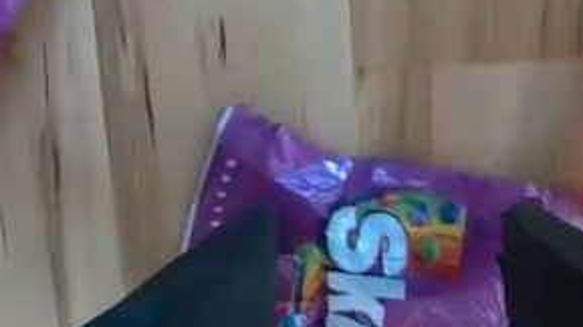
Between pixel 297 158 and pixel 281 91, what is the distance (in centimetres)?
1.2

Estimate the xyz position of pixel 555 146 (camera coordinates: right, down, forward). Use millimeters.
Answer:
(48, -3, 118)

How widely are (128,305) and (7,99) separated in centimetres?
6.1

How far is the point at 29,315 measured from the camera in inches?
4.83

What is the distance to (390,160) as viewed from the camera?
4.58 inches

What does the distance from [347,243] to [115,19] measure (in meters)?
0.055

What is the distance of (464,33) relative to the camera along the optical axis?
0.374 feet

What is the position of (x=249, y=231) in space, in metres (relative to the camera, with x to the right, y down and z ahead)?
(-0.006, 0.009, 0.092)

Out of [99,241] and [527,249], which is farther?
[99,241]

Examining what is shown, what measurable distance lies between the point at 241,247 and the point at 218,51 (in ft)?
0.138

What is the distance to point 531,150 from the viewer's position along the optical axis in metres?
0.118

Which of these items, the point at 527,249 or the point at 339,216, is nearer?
the point at 527,249

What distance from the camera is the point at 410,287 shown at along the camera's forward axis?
0.379 feet

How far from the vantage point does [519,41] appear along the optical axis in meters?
0.114

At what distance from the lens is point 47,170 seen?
118 mm

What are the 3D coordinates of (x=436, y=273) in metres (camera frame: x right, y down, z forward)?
(0.026, 0.019, 0.115)

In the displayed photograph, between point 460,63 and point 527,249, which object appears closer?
point 527,249

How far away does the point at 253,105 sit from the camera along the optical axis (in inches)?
4.57

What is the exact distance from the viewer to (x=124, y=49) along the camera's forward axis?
0.375ft

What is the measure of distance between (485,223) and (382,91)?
0.096 ft
